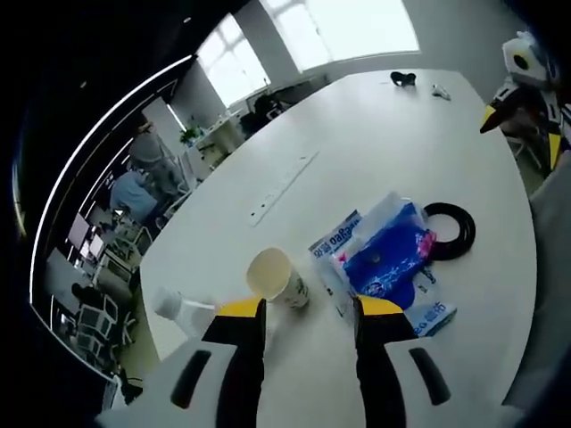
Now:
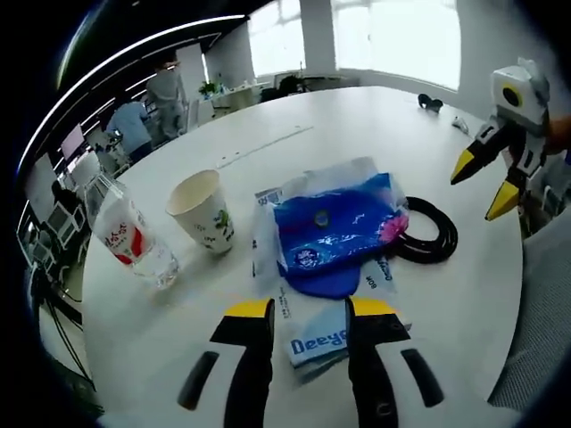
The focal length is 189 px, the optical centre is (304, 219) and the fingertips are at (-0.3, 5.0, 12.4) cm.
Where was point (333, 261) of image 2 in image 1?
[393, 285]
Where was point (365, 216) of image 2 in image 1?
[404, 242]
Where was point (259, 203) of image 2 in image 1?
[315, 255]
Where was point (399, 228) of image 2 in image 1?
[431, 243]
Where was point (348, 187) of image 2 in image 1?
[386, 226]
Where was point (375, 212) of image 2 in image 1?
[410, 236]
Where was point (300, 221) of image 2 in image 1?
[362, 267]
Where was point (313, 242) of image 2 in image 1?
[375, 277]
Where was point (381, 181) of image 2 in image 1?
[408, 210]
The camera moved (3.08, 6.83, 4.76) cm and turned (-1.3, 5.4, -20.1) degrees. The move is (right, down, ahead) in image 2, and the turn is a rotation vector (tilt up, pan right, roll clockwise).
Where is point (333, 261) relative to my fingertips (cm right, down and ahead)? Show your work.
In image 1: (393, 285)
Lens distortion: too large to triangulate
Estimated depth: about 16.6 cm
Right of the camera = (x - centre x) * depth / focal length = (333 - 304) * 16.6 / 189 = 2.5 cm
Down from the camera = (y - centre y) * depth / focal length = (261 - 219) * 16.6 / 189 = 3.7 cm
Offset = (right, down, depth) - fingertips = (2.5, 3.7, 16.6) - (-0.3, 5.0, 12.4) = (2.8, -1.3, 4.2) cm
Would closing now pinch that exact spot? no
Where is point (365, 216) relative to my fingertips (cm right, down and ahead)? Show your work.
In image 1: (404, 242)
Lens distortion: too large to triangulate
Estimated depth: about 18.7 cm
Right of the camera: about 6.2 cm
Down from the camera: about -0.3 cm
Offset = (right, down, depth) - fingertips = (6.2, -0.3, 18.7) - (-0.3, 5.0, 12.4) = (6.5, -5.3, 6.3) cm
Would closing now pinch that exact spot? no
